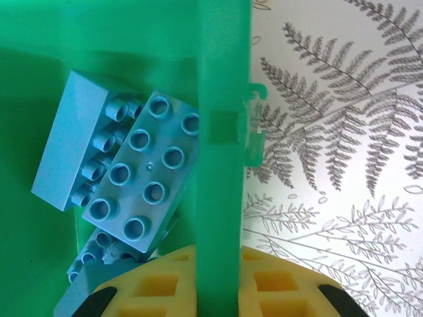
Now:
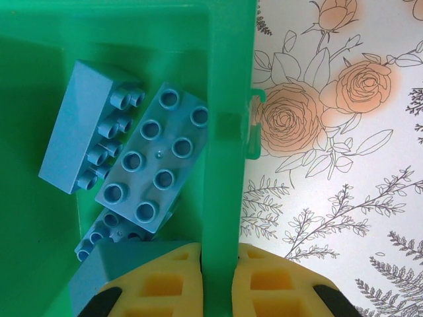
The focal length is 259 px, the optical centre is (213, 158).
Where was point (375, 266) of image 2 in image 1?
out of view
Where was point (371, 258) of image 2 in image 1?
out of view
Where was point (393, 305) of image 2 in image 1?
out of view
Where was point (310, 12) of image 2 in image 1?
out of view
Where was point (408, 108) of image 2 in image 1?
out of view
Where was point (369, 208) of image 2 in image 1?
out of view
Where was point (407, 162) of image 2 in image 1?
out of view
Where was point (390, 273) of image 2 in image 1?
out of view
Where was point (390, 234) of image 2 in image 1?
out of view
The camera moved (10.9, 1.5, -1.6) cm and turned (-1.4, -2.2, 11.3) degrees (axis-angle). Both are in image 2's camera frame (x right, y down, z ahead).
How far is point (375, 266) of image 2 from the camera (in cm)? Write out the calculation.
Match in image 1: out of view, so can't triangulate
Estimated depth ≈ 15.8 cm
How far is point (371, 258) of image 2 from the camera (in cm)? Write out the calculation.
Match in image 1: out of view, so can't triangulate
Estimated depth ≈ 15.7 cm
